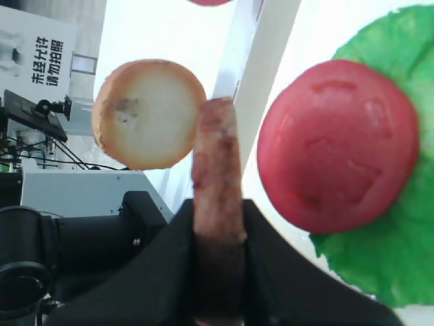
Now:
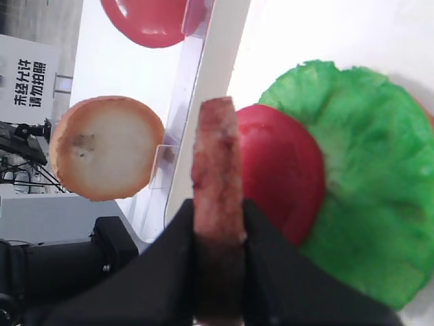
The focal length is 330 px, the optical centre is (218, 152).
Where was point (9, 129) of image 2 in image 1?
[30, 105]
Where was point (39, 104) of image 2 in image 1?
[56, 83]
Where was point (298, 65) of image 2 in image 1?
[390, 13]
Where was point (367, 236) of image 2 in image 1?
out of view
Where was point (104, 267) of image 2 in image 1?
[134, 241]
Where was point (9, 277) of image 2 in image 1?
[43, 245]
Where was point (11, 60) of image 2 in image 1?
[29, 38]
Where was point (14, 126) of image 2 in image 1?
[35, 103]
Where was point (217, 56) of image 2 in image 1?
[275, 14]
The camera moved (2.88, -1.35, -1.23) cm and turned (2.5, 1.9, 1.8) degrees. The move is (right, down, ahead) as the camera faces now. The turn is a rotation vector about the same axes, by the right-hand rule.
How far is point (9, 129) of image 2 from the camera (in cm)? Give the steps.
Match in image 1: (30, 105)
Lens distortion: small
Corrected for the turn = (30, 105) rotated by (-2.5, -1.9, -1.8) degrees = (15, 125)
Disparity in x = 15 - 9 = 6 px, too small to triangulate
Estimated depth ~ 114.2 cm
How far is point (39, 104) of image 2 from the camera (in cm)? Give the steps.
Match in image 1: (56, 83)
Lens distortion: small
Corrected for the turn = (56, 83) rotated by (-2.5, -1.9, -1.8) degrees = (42, 102)
Disparity in x = 42 - 39 = 3 px, too small to triangulate
Estimated depth ~ 277.4 cm
